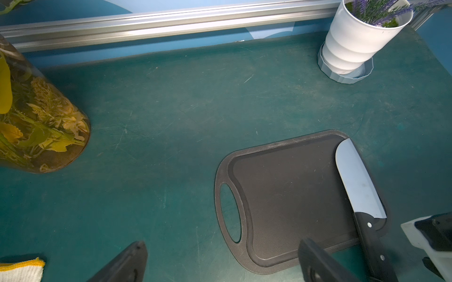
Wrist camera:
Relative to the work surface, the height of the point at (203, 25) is 5.4 cm.
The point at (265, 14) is 6.0 cm above the work surface.
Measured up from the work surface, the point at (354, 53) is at 6.3 cm.
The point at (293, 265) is 0.0 cm above the work surface.
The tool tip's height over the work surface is 19.0 cm.
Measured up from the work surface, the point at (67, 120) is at 4.3 cm.
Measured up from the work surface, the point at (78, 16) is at 6.8 cm.
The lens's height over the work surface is 29.6 cm.
